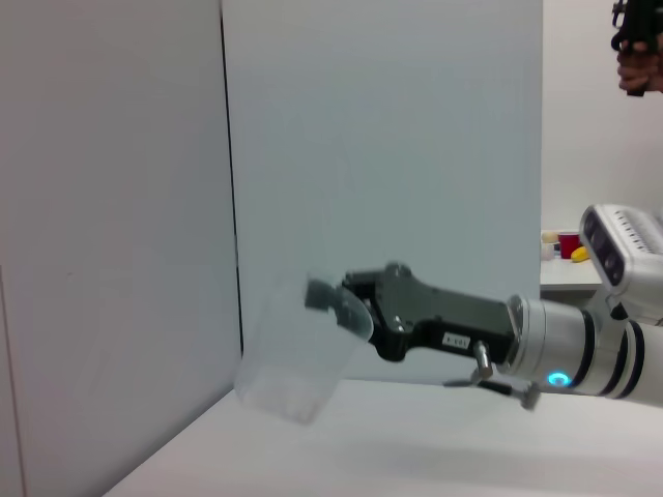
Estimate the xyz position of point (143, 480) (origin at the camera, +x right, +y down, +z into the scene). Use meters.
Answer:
(-0.173, 0.220, 0.609)

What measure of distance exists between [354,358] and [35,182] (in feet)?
1.57

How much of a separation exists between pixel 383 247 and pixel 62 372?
16.51 inches

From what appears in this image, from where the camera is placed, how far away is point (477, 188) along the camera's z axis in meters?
0.77

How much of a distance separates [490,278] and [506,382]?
136 mm

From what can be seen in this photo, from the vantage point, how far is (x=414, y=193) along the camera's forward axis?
79.4 centimetres

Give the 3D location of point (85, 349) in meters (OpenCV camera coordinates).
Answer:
(-0.215, 0.089, 0.574)

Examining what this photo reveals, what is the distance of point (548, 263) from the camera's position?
185.8 centimetres

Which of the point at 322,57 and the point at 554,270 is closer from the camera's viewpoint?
the point at 322,57

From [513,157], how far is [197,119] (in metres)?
0.38

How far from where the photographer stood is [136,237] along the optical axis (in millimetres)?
646

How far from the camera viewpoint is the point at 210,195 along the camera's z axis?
796mm

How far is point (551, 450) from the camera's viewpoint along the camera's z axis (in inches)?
24.69

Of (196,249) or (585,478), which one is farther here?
(196,249)

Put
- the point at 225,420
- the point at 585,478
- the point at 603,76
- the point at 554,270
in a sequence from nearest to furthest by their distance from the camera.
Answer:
1. the point at 585,478
2. the point at 225,420
3. the point at 554,270
4. the point at 603,76

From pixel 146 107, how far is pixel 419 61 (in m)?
0.33

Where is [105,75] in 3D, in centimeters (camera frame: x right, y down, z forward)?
(-20.6, -16.6, 59.8)

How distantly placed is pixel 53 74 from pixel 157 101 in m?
0.16

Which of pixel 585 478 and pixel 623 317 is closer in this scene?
pixel 623 317

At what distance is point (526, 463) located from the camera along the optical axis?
60.6 centimetres

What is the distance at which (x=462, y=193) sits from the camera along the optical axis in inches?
30.64

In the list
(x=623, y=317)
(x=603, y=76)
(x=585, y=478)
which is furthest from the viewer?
(x=603, y=76)

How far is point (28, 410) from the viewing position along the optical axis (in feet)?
1.67
